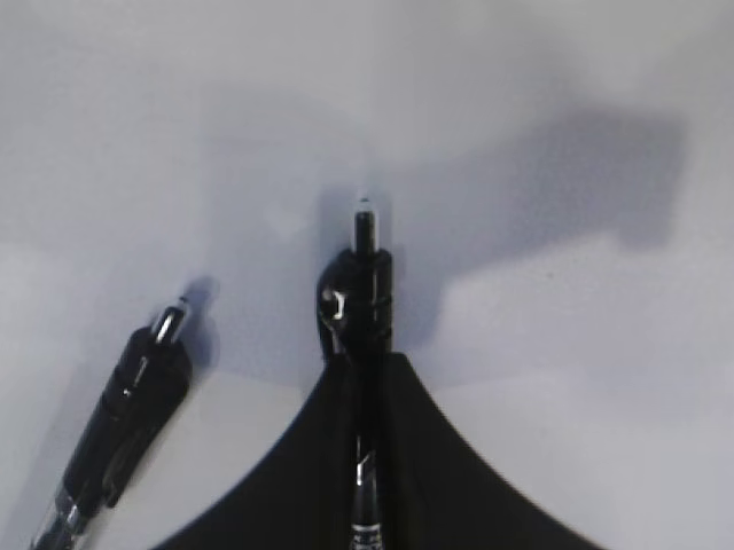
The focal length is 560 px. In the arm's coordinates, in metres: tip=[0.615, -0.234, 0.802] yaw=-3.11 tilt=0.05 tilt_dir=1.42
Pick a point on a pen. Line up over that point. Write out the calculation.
Pen: at (149, 383)
Going straight down, the gripper lands at: (363, 355)
Offset right in the picture ≈ -0.045 m
Offset up in the picture ≈ -0.001 m
Picture right, in the arm's axes = (cos(yaw), sin(yaw)) = (cos(-3.11), sin(-3.11)) = (-1.000, -0.032)
Picture up, in the arm's axes = (-sin(yaw), cos(yaw)) = (0.032, -1.000)
Move = offset right × picture right + offset up × picture up = -0.045 × (-1.000, -0.032) + (-0.001) × (0.032, -1.000) = (0.045, 0.002) m
Goal = tip + move = (0.615, -0.234) + (0.045, 0.002) = (0.660, -0.232) m
Distance to move = √(0.045² + 0.002²) = 0.045 m
Lined up before moving (within 0.02 m)? 0.045 ≥ 0.02, so no
